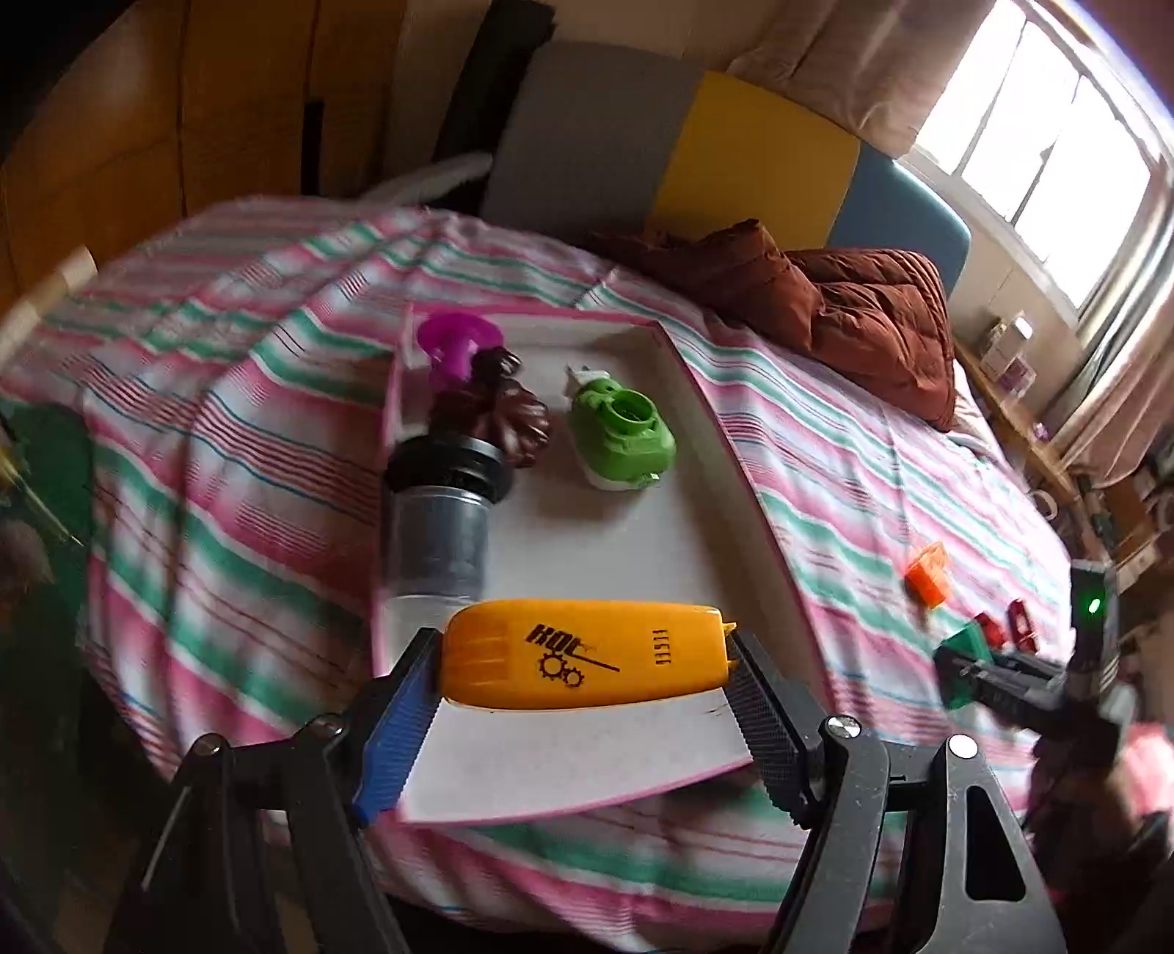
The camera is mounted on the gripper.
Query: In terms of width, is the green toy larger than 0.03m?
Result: yes
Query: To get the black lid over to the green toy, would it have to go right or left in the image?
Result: right
